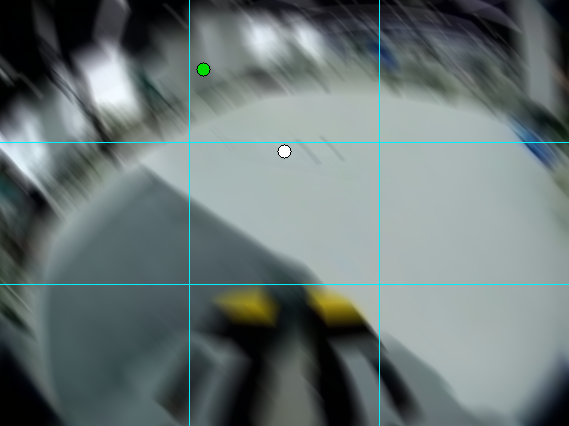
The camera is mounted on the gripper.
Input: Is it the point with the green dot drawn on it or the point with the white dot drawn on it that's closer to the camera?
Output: The point with the white dot drawn on it
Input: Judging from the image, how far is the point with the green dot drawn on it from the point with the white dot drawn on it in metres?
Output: 5.03 m
